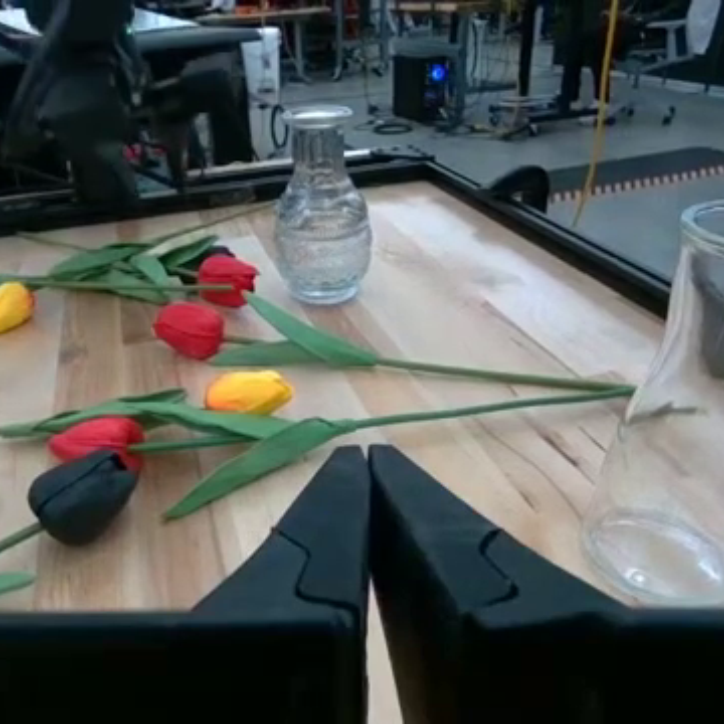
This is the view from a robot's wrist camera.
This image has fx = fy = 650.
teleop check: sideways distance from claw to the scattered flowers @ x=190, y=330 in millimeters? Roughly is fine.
left 86 mm
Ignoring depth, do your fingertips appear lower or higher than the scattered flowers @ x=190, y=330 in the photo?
lower
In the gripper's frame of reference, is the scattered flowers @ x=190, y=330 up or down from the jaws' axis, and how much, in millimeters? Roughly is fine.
down 74 mm
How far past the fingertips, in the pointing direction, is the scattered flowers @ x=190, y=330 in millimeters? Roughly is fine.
310 mm
